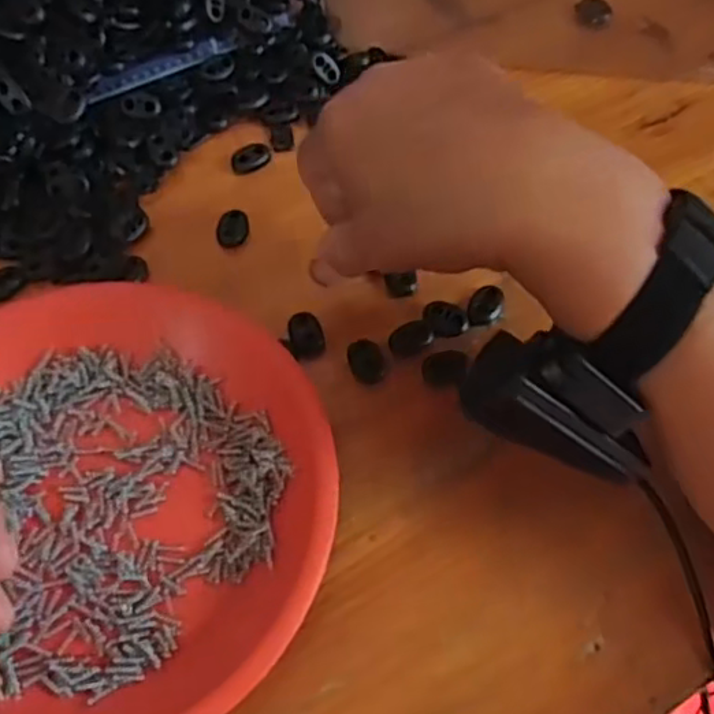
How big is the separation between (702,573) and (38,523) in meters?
0.264

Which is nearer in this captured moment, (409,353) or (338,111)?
(338,111)

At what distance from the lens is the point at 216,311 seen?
14.40 inches

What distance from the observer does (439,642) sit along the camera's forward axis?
1.006 feet

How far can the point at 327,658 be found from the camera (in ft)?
1.005

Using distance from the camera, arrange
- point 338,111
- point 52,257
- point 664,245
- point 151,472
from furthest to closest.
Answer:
point 52,257, point 151,472, point 338,111, point 664,245

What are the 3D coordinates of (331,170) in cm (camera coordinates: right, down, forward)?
(-0.9, -7.0, 29.5)

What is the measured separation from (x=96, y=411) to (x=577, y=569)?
0.216 metres

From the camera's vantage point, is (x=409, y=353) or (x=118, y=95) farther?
(x=118, y=95)

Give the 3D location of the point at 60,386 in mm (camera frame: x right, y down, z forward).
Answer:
(-131, 13, 357)

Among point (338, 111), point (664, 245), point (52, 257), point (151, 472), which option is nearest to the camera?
point (664, 245)

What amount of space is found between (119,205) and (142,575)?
0.191 m

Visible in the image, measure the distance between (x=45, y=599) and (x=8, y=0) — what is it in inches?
11.46

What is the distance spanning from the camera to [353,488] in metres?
0.342

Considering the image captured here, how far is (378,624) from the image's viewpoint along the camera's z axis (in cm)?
31.1

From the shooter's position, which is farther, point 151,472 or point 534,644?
point 151,472

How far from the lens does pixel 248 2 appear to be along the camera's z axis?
444 millimetres

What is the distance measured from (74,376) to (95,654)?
4.71 inches

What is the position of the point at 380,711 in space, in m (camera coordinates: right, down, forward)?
(0.009, 0.132, 0.297)

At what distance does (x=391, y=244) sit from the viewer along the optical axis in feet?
0.948

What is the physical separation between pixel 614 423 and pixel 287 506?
13.3cm

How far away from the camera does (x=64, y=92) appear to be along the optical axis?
404 millimetres

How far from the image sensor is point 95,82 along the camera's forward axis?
42.0 centimetres
